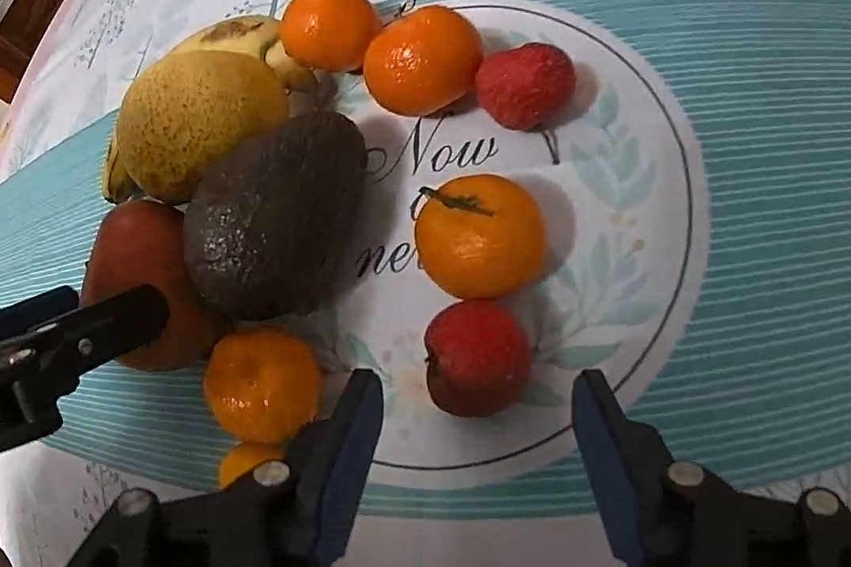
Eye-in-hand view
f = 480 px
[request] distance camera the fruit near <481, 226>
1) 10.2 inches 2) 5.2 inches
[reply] 2)
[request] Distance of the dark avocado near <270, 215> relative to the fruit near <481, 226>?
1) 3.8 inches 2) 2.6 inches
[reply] 2)
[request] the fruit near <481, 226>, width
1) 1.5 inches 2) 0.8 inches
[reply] 1)
